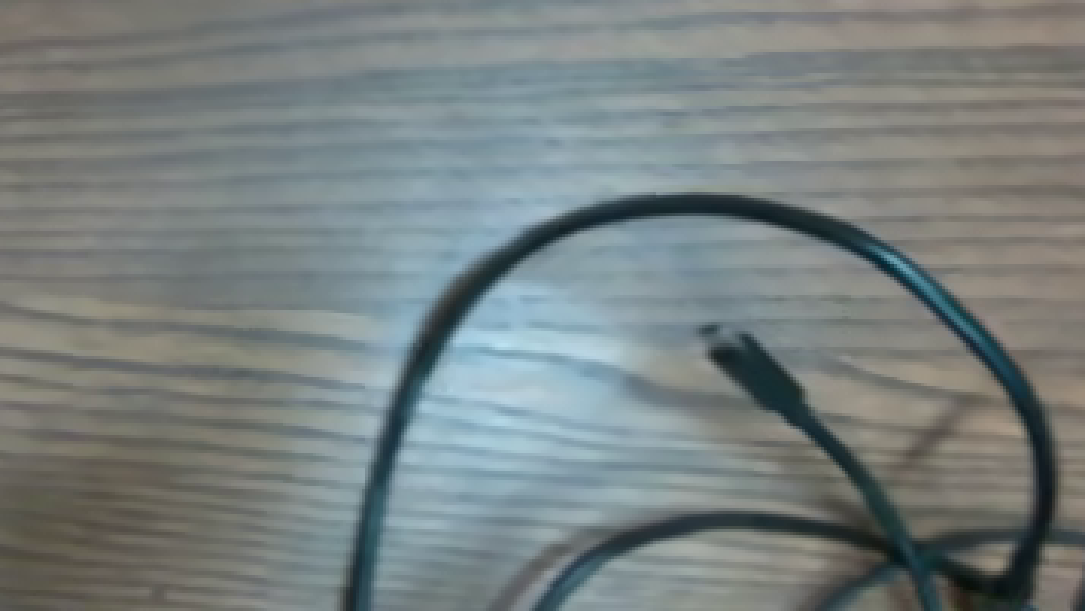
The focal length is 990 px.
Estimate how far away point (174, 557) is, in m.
0.230
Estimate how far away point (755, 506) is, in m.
0.253
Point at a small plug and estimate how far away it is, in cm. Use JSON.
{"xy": [749, 366], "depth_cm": 25.5}
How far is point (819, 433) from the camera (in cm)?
25.2
